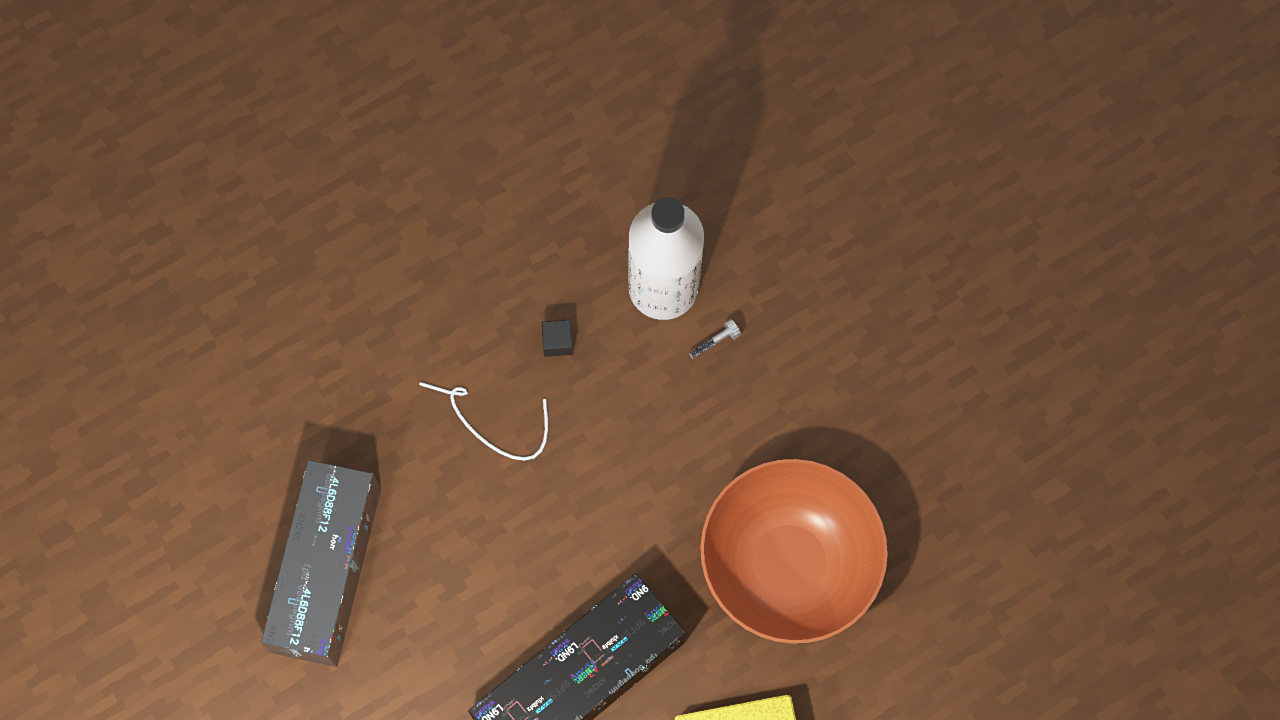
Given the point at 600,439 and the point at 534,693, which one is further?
the point at 600,439

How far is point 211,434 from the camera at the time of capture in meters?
2.14

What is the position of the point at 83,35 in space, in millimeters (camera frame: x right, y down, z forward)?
(-570, -332, 2249)

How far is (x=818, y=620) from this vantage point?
2070 mm

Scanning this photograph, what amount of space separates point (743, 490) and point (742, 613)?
0.383 ft

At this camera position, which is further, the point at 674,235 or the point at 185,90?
the point at 185,90

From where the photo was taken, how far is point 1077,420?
7.046 feet

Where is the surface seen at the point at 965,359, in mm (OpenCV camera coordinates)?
(321, 0, 2163)

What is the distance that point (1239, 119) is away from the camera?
7.332 ft

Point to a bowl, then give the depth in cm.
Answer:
[794,551], 210.6 cm

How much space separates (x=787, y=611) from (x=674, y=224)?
1.295ft

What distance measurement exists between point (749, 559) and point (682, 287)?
26.9 centimetres

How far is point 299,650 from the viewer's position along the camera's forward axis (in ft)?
6.59

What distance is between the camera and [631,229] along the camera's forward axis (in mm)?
2033

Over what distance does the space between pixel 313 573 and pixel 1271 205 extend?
101.8 cm

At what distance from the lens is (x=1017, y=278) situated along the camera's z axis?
2187 millimetres

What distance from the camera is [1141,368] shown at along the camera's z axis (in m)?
2.16
